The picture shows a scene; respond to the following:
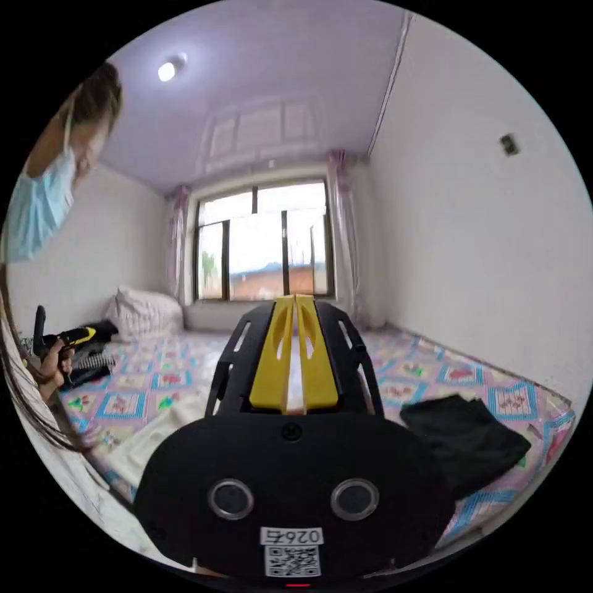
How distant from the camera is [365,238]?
1.848 metres

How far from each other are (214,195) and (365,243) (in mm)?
2265

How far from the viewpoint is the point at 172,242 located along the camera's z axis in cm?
202.6

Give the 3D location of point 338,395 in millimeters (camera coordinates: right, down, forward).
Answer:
(16, 37, 62)

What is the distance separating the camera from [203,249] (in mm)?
2342

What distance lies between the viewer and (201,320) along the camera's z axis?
7.093ft

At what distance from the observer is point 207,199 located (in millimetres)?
2223

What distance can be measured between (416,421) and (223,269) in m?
2.521

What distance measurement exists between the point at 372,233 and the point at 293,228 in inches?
38.69

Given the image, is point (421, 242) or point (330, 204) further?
point (330, 204)

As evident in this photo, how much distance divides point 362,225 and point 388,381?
169.9 cm

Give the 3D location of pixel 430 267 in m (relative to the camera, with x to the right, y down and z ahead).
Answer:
(1.042, -0.270, 1.111)

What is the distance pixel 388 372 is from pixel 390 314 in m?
1.109

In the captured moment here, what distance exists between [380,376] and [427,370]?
324 mm

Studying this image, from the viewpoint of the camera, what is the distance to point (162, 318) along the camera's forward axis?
1.755m

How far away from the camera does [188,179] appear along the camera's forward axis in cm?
187.9

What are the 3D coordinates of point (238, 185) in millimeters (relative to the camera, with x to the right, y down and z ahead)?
(-830, -1639, 2070)

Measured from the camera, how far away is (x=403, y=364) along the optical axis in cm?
95.8

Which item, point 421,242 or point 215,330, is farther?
point 215,330

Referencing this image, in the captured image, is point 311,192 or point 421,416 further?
point 311,192

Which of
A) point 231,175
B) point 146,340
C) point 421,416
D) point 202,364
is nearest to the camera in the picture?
point 421,416

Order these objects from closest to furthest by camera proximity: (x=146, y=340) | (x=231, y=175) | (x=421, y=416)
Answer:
1. (x=421, y=416)
2. (x=146, y=340)
3. (x=231, y=175)

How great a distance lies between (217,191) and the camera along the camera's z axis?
2.123 m
